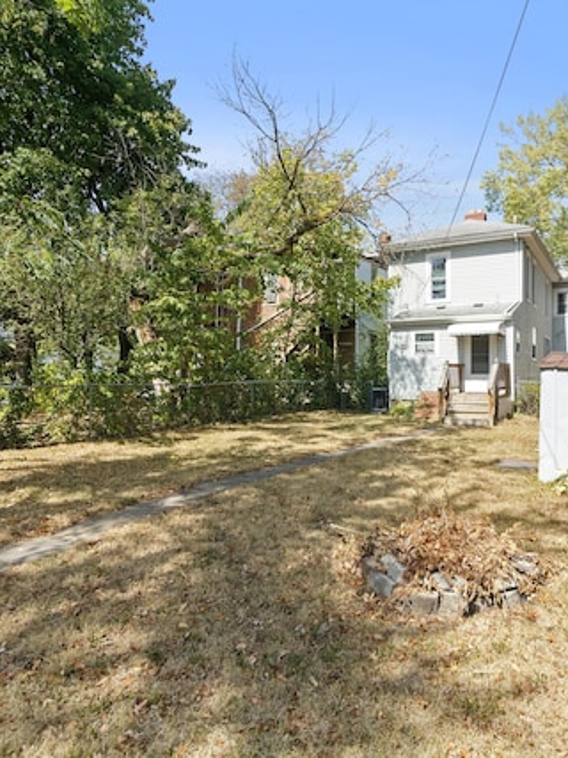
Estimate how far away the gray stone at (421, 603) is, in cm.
357.0
